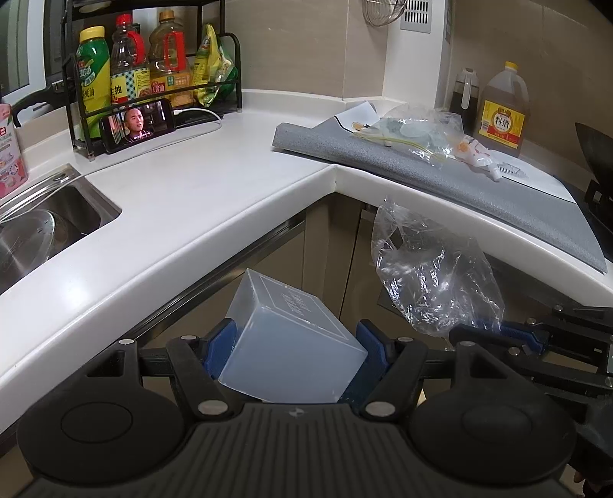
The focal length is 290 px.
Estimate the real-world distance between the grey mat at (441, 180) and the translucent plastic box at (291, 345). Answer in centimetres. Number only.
27.6

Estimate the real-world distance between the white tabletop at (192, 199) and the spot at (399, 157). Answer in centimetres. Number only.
24.7

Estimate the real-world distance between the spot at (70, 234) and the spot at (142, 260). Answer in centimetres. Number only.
23.3

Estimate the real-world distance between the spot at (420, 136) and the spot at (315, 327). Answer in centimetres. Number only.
44.1

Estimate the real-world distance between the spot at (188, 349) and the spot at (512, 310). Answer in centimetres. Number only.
39.6

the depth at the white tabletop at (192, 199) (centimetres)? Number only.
28.1

